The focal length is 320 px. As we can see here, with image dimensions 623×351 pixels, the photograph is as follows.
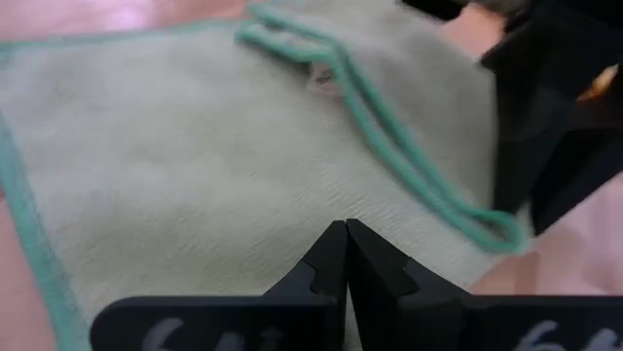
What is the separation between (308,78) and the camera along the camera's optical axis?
17.7 cm

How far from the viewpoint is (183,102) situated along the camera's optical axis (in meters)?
0.153

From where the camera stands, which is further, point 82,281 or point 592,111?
point 592,111

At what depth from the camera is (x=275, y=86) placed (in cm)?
17.1

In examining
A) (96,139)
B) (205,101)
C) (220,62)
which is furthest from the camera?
(220,62)

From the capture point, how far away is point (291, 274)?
6.7 cm

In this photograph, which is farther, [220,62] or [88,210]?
[220,62]

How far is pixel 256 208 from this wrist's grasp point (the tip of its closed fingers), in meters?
0.037

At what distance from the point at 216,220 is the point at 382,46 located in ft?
0.487

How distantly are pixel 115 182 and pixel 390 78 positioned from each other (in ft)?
0.481

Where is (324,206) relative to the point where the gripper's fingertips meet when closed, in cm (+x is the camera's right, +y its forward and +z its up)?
(-0.6, 2.2, 0.8)

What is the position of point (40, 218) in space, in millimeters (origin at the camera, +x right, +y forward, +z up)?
(-90, 103, -13)

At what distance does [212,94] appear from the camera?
0.527ft

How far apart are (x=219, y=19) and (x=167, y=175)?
130 mm

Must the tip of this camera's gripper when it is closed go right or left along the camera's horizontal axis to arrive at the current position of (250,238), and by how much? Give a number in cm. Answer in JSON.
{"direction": "left", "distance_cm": 3.4}

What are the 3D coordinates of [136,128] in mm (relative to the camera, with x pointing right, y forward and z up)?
(-78, 138, 22)

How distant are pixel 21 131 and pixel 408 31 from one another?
0.217 metres

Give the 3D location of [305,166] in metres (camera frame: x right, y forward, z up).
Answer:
(-0.004, 0.142, 0.006)

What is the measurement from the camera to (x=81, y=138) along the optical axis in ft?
0.423

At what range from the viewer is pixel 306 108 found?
0.164 m

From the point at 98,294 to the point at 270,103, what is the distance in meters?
0.109

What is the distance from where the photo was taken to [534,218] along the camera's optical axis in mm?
137

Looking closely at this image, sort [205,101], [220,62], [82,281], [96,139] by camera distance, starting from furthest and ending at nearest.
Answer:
[220,62] > [205,101] > [96,139] > [82,281]

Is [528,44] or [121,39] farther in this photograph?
[121,39]

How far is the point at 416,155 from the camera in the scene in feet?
0.501

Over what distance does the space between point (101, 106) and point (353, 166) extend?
0.118 m

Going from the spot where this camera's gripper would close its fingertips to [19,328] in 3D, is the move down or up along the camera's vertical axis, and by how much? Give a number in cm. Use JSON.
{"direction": "down", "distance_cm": 2.2}
